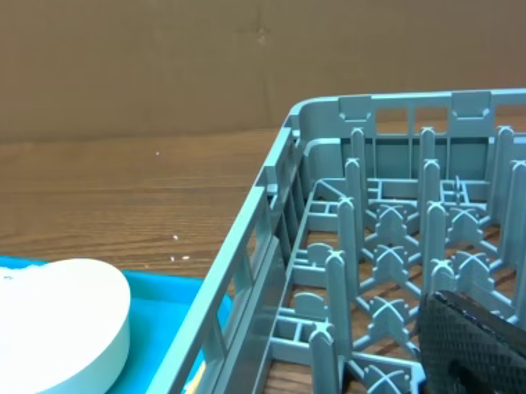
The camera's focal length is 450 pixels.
Depth-wise, along the approach, the teal tray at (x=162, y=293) lies in front of the fingers by 21 centimeters.
The lateral move that lines the hand up with the teal tray is 4 centimeters to the left.
